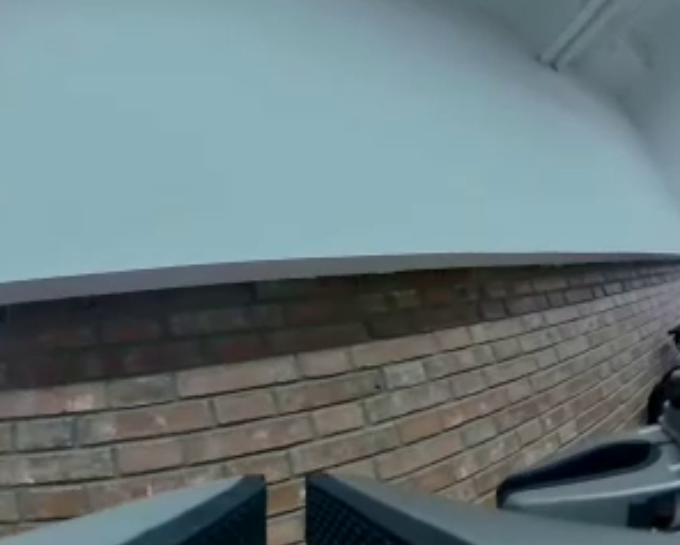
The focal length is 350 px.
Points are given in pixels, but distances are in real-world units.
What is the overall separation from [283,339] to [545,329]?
85.3cm

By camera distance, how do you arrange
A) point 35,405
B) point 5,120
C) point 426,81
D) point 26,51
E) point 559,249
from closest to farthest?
point 35,405, point 5,120, point 26,51, point 559,249, point 426,81

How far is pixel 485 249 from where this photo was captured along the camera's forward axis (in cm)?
83.7

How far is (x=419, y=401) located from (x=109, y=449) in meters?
0.631

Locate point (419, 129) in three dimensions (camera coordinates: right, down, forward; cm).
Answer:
(22.2, -38.8, 93.6)

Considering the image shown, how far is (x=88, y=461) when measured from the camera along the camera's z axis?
423 mm

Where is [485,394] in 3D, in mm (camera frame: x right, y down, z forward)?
(375, 297, 833)

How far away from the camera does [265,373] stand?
0.625 m

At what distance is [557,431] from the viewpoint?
0.899m

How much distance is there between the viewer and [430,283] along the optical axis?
0.903m

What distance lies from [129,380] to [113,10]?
3.127 feet

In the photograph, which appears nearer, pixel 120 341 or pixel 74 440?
pixel 74 440

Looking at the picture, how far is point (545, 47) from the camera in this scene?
199.6 centimetres

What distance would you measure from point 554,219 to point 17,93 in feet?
4.843

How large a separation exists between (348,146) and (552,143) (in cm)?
108.9

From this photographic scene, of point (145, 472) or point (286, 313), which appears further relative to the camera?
point (286, 313)

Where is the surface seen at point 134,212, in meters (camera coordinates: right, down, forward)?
(-0.329, -0.105, 0.500)

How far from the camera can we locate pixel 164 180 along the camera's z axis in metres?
0.548

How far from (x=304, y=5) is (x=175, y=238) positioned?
100.5 centimetres

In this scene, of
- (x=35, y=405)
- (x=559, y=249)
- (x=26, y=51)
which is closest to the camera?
(x=35, y=405)

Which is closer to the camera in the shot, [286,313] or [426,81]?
[286,313]

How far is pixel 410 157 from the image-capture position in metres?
0.860

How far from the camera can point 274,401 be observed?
60.9 centimetres
